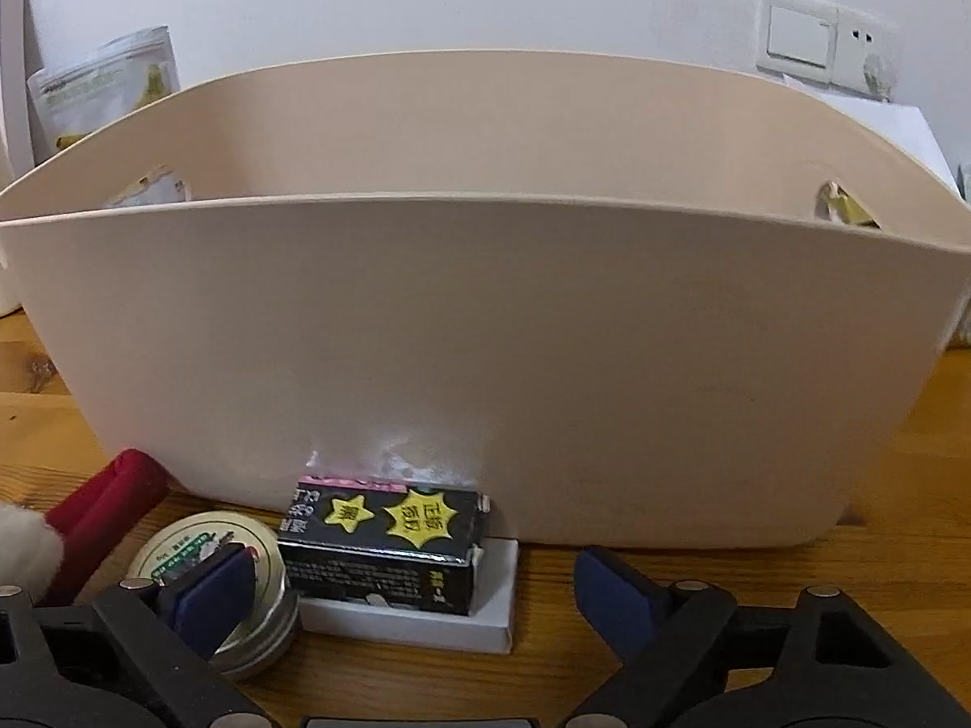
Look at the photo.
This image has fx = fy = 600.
Ignore everything else; how wide is the black box?
roughly 0.032 meters
Find the distance between the black box and the camera.
roughly 0.140 meters
